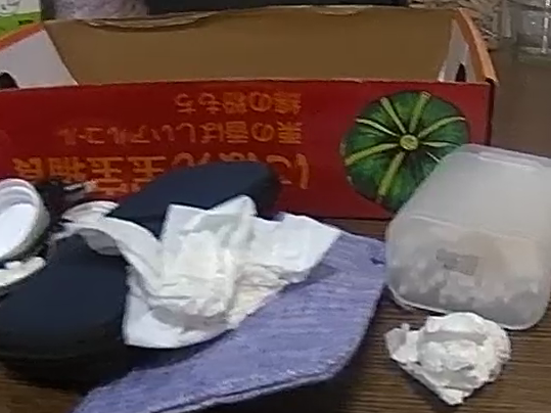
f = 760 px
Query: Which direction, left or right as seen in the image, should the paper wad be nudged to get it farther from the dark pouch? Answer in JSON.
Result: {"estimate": "right"}
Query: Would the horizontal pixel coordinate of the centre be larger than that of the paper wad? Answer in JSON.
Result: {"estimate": "no"}
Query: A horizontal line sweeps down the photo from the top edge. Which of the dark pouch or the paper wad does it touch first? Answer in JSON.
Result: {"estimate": "the dark pouch"}
